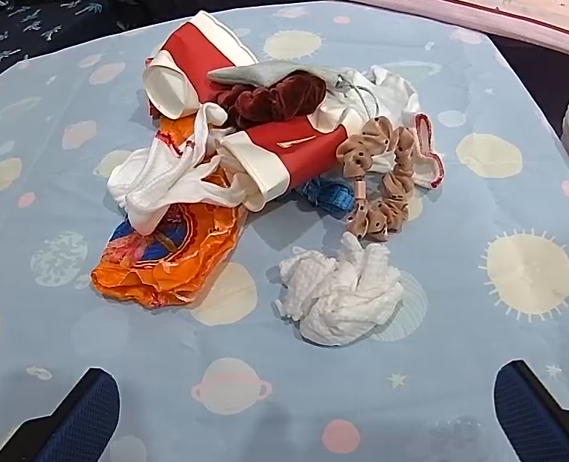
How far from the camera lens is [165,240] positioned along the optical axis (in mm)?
315

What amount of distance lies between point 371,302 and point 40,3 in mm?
951

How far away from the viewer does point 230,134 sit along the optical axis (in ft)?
1.081

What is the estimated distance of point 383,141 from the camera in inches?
10.84

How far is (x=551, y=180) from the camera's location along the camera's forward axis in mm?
307

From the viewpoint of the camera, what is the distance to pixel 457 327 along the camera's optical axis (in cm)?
25.0

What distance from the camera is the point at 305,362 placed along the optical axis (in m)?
0.249

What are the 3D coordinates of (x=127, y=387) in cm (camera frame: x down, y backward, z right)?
(9.2, -25.1, -9.3)

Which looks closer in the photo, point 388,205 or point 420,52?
point 388,205

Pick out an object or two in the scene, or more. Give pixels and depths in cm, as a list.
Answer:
- crumpled white tissue (344, 297): 24.1 cm
- dark red scrunchie (276, 99): 30.5 cm
- light blue planet-print cloth (227, 406): 23.8 cm
- tan scrunchie (381, 181): 30.1 cm
- orange plastic wrapper (164, 263): 27.9 cm

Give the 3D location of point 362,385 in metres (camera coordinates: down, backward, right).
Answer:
(0.084, -0.237, 0.042)

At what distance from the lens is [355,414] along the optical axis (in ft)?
0.746

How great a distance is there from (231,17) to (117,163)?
26.6cm

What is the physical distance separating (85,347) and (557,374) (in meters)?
0.288

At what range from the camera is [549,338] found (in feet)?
0.773

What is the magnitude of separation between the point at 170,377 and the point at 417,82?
1.067 feet

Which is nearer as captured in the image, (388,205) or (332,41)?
(388,205)

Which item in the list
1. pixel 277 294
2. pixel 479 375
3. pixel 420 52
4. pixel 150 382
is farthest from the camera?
pixel 420 52
